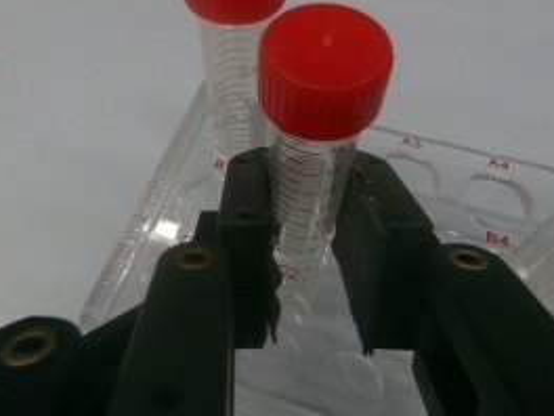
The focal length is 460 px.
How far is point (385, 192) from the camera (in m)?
0.09
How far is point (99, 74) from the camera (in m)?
0.24
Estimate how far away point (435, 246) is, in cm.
7.5
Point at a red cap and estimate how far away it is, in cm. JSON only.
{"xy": [326, 49], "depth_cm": 5.6}
